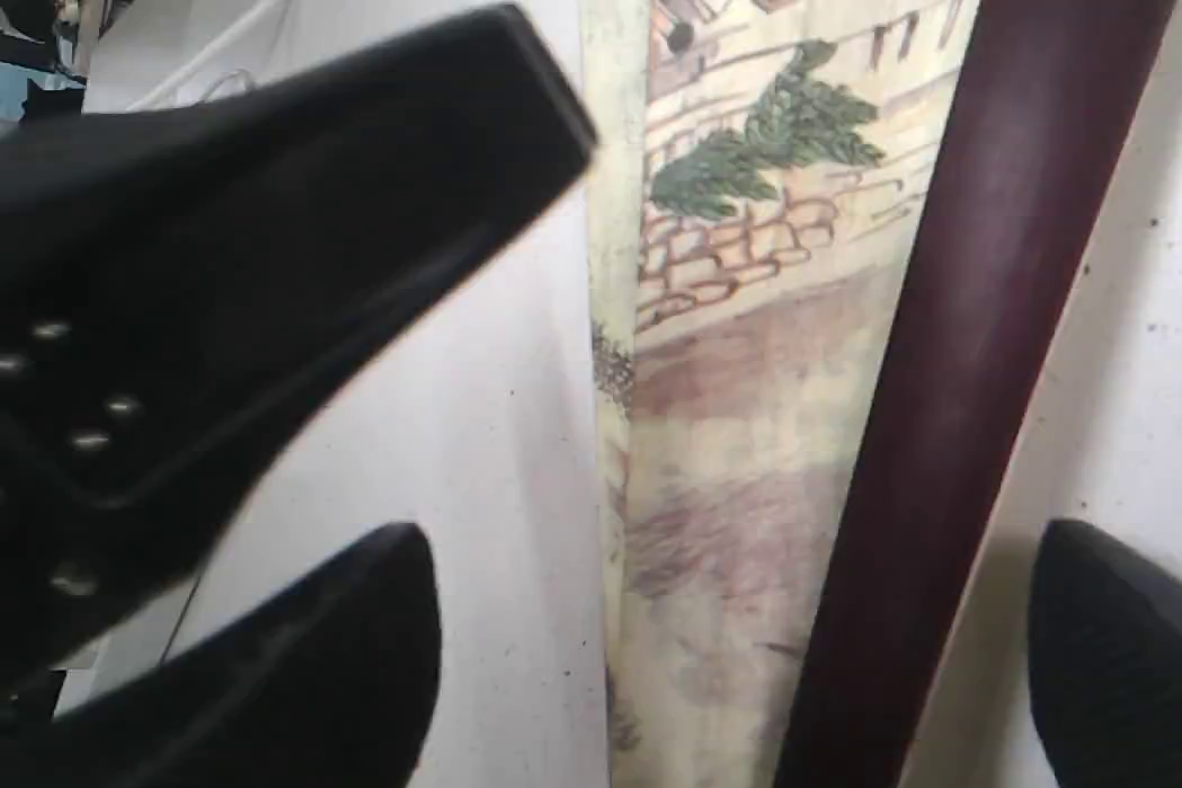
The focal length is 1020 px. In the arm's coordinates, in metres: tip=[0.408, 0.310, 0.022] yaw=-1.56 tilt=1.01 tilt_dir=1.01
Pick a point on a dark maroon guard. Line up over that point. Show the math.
Dark maroon guard: pixel (969, 372)
Spot straight below the gripper: (870, 591)
Gap right in the picture ~ 0.014 m
Gap up in the picture ~ 0.028 m
Picture right, in the arm's axes = (cos(yaw), sin(yaw)) = (cos(-1.56), sin(-1.56)) = (0.011, -1.000)
Picture up, in the arm's axes = (-sin(yaw), cos(yaw)) = (1.000, 0.011)
Move = gap right * picture right + gap up * picture up = 0.014 * (0.011, -1.000) + 0.028 * (1.000, 0.011) = (0.028, -0.014) m
New position = tip + move = (0.408, 0.310) + (0.028, -0.014) = (0.436, 0.296) m
Length of the move = sqrt(0.028**2 + (-0.014)**2) = 0.031 m
Lined up to begin with (within 0.02 m)? 0.031 >= 0.02, so no
